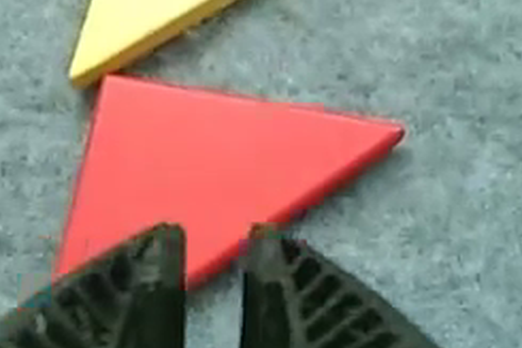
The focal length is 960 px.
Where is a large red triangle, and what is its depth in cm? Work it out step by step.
Position in the image: (209, 163)
Opposite edges: (219, 271), (246, 98)
Span in the image = sqrt((246 - 219)^2 + (271 - 98)^2) = 175 px
Actual span: about 3.6 cm
Depth = focal length * actual span / span in the image = 960 * 3.6 / 175 = 19.7 cm
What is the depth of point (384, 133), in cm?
19.8
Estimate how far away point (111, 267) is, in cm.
11.2
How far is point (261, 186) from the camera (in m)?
0.20
